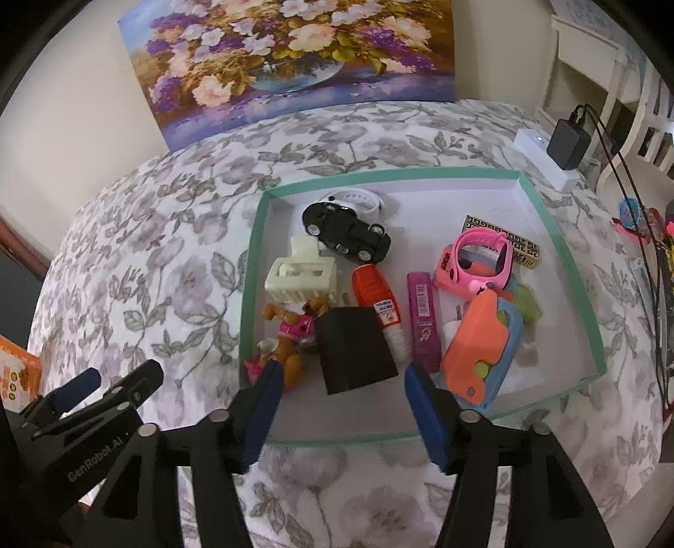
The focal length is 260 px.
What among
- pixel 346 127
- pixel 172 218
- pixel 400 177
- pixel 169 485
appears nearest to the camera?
pixel 169 485

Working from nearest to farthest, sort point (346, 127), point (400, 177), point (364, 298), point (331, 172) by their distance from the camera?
point (364, 298)
point (400, 177)
point (331, 172)
point (346, 127)

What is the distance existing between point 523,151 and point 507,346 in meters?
0.34

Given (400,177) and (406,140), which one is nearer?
(400,177)

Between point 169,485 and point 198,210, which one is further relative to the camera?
point 198,210

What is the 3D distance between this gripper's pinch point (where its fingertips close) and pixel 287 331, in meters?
0.06

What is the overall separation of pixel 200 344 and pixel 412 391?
0.20 m

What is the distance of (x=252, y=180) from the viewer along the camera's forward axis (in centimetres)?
30.0

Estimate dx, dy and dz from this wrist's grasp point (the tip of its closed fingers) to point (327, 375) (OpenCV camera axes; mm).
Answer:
(-10, 12, 27)

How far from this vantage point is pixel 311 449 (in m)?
0.17

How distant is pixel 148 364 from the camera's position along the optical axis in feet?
0.41

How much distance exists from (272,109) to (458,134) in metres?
0.33

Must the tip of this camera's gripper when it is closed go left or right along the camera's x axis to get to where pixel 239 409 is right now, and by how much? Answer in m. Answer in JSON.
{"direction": "left", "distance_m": 0.035}

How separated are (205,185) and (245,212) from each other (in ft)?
0.39

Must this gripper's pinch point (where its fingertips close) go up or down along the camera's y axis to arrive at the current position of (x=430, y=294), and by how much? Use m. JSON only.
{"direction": "up", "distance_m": 0.039}

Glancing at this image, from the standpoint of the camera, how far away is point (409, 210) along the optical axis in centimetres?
24.2

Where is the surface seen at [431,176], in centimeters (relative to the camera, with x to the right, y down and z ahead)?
(9.4, -12.6, 23.8)

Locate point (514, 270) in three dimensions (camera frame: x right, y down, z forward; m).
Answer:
(0.160, -0.025, 0.201)

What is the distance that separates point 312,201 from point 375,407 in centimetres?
20.8

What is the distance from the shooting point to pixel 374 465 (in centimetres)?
15.7

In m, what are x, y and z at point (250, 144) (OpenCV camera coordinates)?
(-0.148, -0.246, 0.348)

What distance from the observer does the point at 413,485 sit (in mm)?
145

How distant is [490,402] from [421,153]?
0.29 m

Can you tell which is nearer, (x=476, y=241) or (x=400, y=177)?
(x=476, y=241)

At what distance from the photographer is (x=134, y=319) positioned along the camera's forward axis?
0.787 ft

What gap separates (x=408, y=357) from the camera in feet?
0.60

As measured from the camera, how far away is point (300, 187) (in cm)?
24.6
